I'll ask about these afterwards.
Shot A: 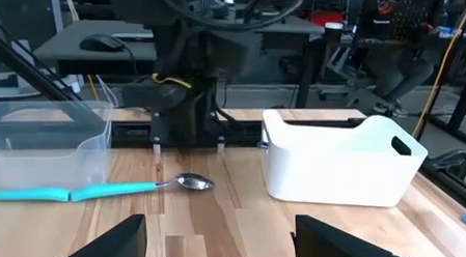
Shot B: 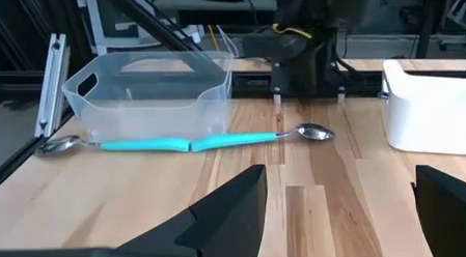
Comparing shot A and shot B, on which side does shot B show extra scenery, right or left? left
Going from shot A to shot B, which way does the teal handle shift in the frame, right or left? right
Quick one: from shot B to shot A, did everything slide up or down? down
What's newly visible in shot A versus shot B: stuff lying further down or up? up
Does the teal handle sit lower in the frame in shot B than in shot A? no
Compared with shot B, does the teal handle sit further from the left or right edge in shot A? right
